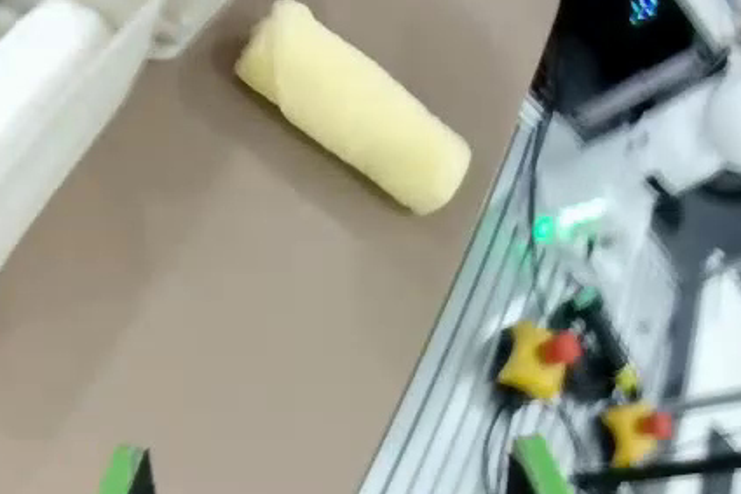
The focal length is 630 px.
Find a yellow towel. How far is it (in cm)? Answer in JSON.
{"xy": [325, 84], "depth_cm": 48.4}
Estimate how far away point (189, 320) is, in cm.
44.7
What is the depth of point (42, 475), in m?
0.369
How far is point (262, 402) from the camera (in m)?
0.459
